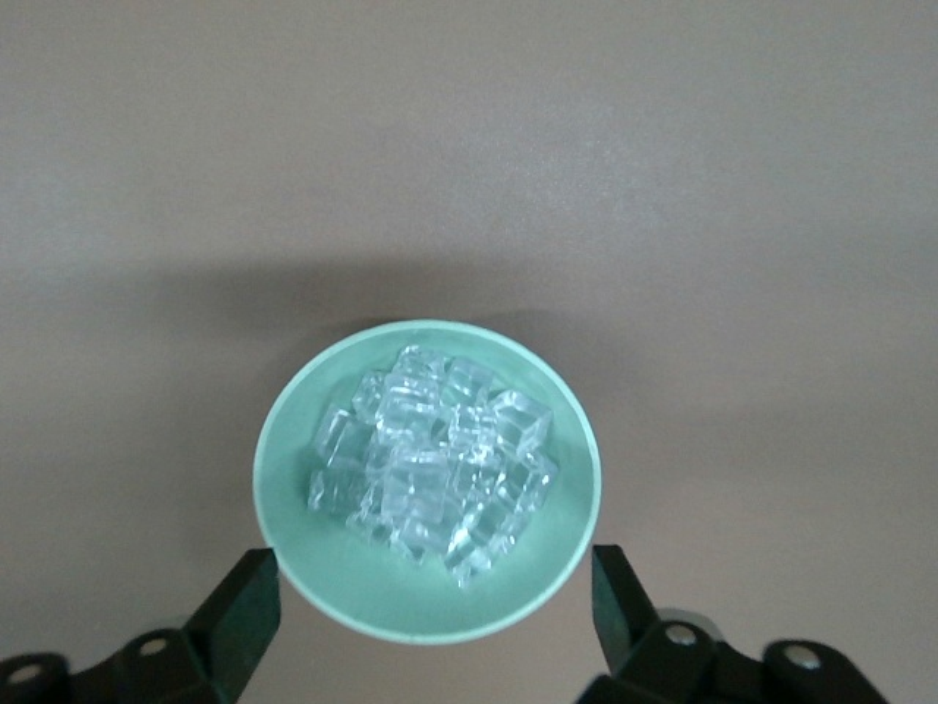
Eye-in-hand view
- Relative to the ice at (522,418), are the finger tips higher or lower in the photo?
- Lower
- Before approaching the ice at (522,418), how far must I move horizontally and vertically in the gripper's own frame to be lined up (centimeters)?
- 3.3 centimeters right; 2.4 centimeters up
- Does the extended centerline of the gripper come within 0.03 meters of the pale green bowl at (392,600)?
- No
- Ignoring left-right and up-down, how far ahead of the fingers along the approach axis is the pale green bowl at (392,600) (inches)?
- Around 3.0 inches
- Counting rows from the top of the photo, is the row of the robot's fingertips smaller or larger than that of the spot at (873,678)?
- Smaller
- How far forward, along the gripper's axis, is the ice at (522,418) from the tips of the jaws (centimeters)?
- Around 7.9 centimeters
